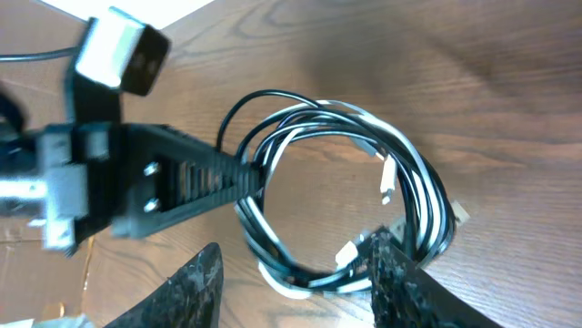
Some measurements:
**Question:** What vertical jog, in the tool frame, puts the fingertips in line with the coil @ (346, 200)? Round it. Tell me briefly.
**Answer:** Go 0.12 metres down.

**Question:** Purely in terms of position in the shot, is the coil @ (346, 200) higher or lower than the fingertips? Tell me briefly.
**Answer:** The coil @ (346, 200) is higher in the shot.

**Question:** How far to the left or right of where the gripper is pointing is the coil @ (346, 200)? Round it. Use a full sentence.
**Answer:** The off-center distance of the coil @ (346, 200) from the gripper centerline is 0.07 metres right.

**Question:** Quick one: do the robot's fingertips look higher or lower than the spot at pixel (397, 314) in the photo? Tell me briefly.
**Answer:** The robot's fingertips are higher in the photo.

